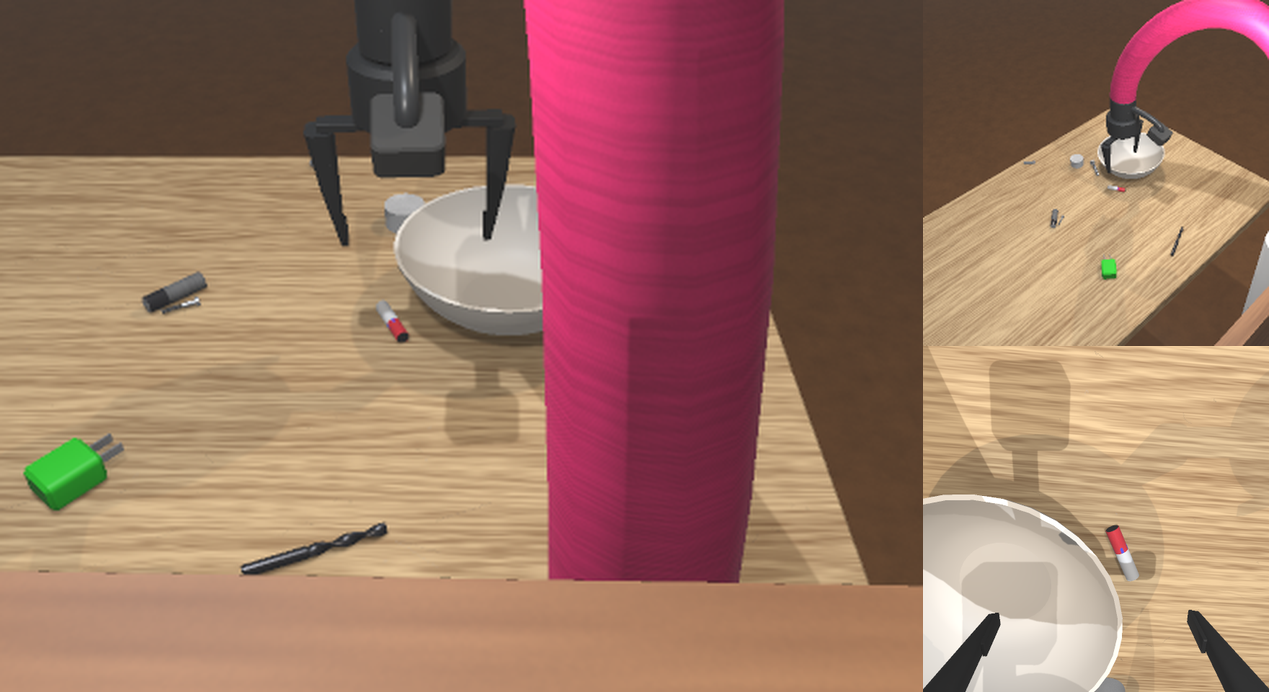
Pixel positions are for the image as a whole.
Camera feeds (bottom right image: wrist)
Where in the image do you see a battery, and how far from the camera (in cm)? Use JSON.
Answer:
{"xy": [1122, 552], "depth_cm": 20.9}

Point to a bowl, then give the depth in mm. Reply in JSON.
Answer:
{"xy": [976, 576], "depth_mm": 222}

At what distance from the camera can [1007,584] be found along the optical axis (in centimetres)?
22.5

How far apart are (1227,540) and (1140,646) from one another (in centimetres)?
11.8

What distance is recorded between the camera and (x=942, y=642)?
22.2 centimetres

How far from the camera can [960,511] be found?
0.18 meters

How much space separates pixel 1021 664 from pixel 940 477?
0.512ft

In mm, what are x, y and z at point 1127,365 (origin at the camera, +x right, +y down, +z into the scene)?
(20, -95, 178)

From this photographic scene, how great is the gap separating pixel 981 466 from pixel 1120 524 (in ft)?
0.35

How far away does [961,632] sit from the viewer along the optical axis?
0.23 metres

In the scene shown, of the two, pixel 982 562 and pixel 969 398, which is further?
pixel 982 562

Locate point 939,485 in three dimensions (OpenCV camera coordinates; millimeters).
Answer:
(-110, -23, 201)

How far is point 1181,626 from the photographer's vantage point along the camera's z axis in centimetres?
24.5

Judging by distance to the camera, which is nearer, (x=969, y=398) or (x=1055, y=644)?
(x=969, y=398)

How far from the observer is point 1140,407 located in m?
0.19

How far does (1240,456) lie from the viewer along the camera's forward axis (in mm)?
198

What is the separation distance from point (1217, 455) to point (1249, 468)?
0.03 metres

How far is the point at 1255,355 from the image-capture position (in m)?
0.18
